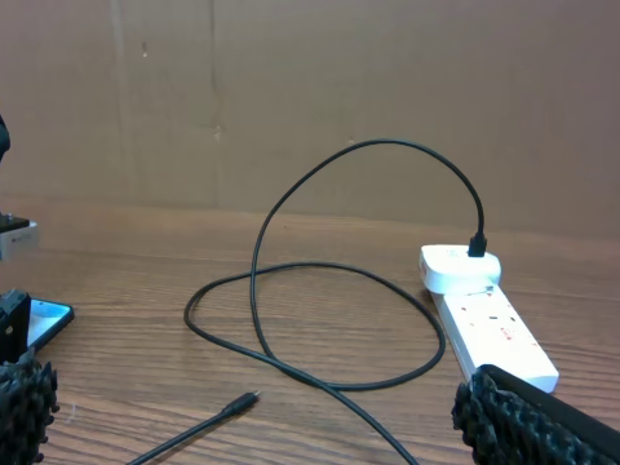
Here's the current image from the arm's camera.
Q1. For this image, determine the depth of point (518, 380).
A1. 87 mm.

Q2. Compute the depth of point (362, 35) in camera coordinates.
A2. 532 mm.

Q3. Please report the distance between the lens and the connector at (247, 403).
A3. 304 mm.

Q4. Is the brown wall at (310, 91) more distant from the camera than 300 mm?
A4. Yes.

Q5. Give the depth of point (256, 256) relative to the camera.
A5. 458 mm.

